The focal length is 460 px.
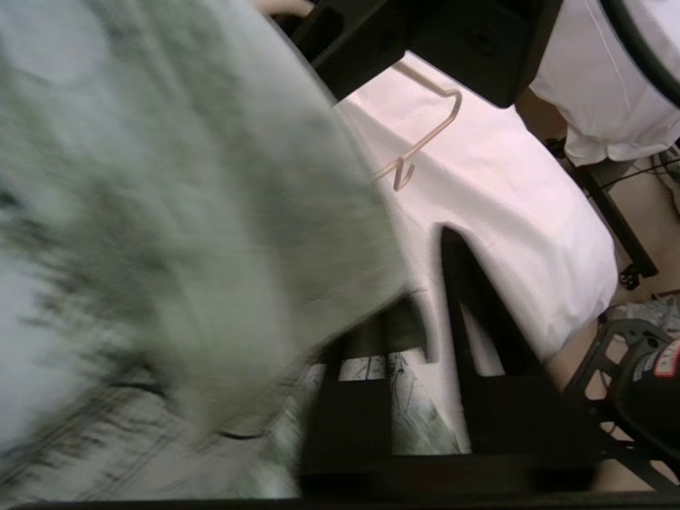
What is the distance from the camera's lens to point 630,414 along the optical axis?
0.364 metres

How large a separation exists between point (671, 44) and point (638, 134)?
0.176m

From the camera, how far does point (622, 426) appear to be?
0.368m

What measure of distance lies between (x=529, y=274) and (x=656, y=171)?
55.72 inches

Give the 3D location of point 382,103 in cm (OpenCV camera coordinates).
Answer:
(3.9, -13.5, 41.0)

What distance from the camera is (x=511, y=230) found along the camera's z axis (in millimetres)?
406

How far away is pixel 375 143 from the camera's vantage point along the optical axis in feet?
1.296

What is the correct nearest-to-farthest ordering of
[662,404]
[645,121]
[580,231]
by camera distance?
[662,404] → [580,231] → [645,121]

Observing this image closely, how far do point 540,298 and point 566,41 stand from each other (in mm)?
647

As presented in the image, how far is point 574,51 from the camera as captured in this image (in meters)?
0.821

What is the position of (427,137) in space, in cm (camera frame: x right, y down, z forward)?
(7.9, -10.6, 41.0)

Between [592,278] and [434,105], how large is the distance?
232 millimetres

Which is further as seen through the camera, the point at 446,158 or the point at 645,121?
the point at 645,121

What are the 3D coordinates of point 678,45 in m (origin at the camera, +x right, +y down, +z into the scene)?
(0.558, -0.346, 0.718)

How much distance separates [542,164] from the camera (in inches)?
18.11

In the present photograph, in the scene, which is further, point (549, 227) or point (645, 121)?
point (645, 121)

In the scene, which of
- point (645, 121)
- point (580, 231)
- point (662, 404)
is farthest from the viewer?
point (645, 121)

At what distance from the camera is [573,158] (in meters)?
0.979

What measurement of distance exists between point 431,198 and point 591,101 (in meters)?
0.663

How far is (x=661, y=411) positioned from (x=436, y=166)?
269mm

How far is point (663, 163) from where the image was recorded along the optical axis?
1.498 metres

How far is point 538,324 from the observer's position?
397mm
